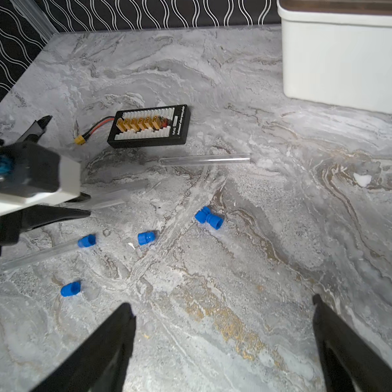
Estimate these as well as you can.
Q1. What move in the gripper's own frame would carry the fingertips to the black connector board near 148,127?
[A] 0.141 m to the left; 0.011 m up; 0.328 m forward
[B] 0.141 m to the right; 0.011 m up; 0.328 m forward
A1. A

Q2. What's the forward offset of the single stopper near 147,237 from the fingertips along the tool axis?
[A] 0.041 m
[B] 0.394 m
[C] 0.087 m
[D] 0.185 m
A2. D

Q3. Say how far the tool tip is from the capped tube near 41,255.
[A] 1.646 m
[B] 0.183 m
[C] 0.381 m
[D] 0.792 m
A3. C

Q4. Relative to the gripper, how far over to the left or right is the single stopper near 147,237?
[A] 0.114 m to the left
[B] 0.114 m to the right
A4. A

